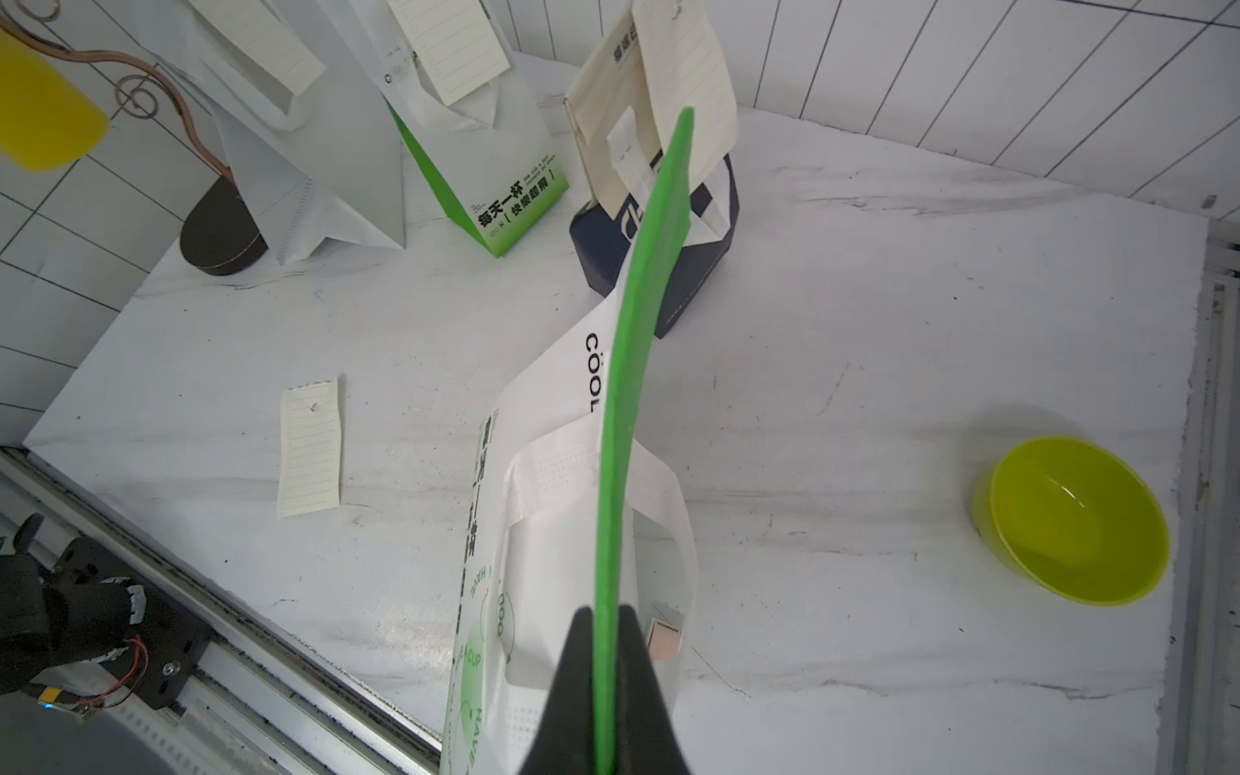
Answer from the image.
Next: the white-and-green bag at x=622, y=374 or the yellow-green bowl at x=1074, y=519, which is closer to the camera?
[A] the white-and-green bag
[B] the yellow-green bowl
[A] the white-and-green bag
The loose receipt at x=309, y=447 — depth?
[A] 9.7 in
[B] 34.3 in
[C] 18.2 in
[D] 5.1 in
[C] 18.2 in
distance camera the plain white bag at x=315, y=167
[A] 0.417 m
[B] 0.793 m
[A] 0.417 m
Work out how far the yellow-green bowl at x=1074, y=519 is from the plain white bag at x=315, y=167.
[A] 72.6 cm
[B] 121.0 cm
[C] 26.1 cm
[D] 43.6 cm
[A] 72.6 cm
